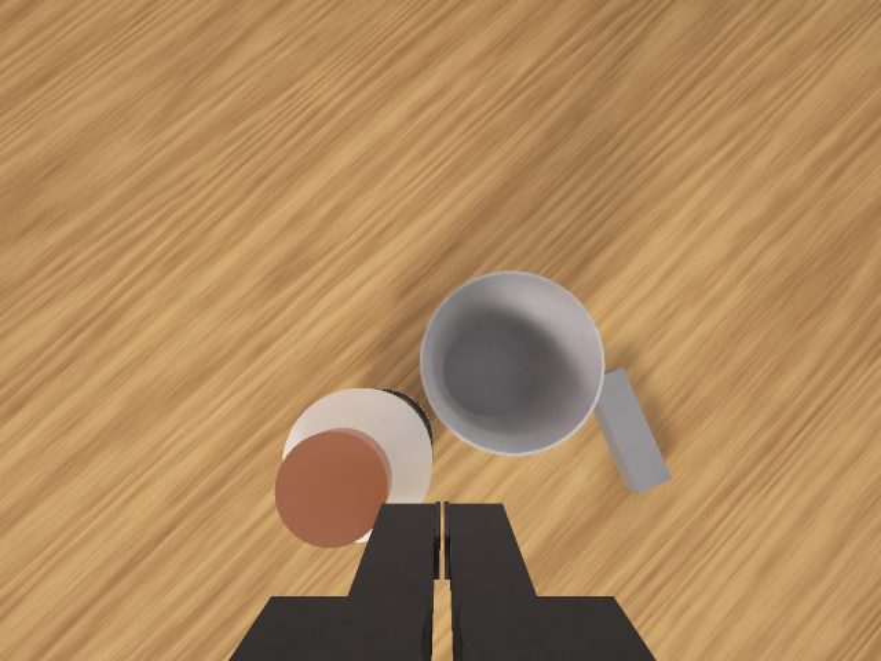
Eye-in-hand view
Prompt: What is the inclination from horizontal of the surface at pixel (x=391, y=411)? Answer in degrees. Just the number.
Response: 64

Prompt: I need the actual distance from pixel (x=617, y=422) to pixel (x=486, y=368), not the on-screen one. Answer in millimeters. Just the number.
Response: 76

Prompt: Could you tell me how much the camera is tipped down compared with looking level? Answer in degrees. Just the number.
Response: 82

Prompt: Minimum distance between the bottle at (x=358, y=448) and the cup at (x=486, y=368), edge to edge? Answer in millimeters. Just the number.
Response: 6

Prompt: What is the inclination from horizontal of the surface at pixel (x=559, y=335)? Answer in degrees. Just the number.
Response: 83

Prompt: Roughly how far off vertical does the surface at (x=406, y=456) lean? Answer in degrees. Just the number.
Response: 26

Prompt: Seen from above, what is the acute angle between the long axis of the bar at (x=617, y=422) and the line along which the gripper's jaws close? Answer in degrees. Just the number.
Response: 68

